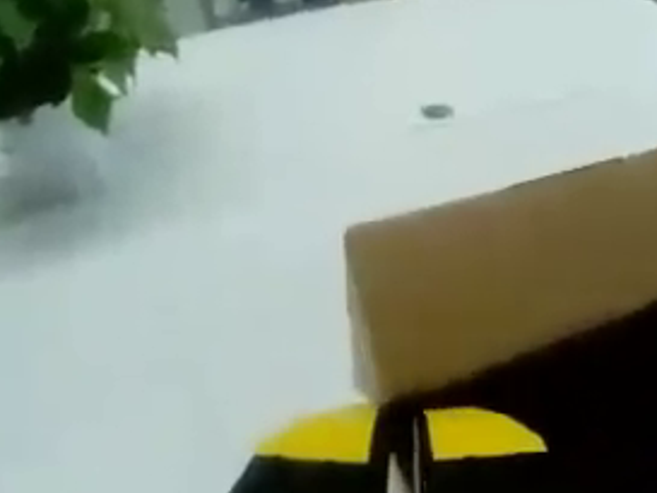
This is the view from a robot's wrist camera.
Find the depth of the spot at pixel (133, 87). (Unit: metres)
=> 0.833 m
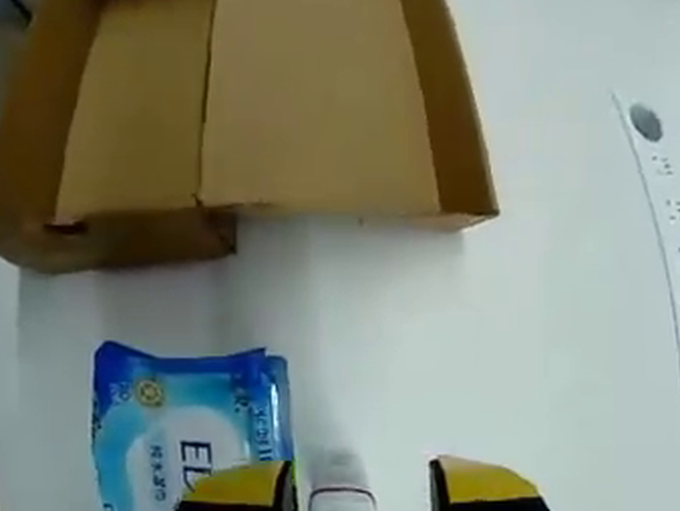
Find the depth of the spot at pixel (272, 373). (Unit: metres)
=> 0.223 m
